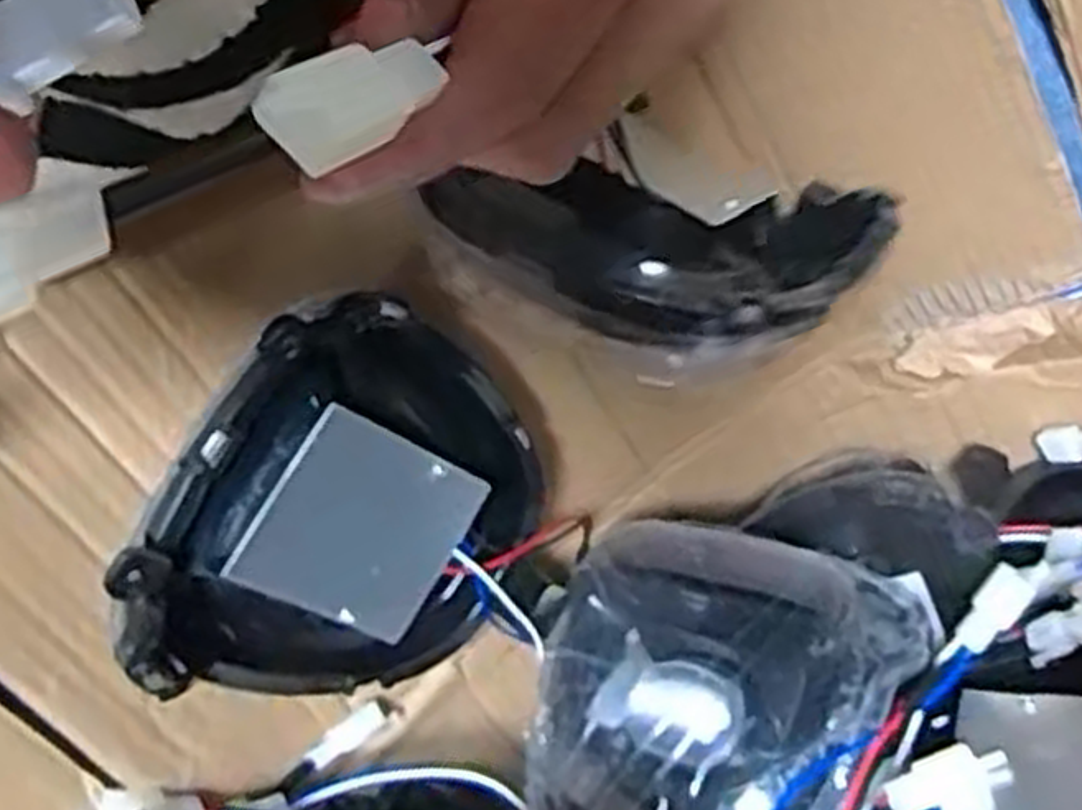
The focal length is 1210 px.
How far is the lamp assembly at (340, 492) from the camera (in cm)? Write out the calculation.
Edges: (419, 314), (162, 700)
True size ≈ 15.7 cm
Size in pixels = √((419 - 162)² + (700 - 314)²) = 464 px
Depth = focal length × true size / size in pixels = 1210 × 15.7 / 464 = 40.9 cm
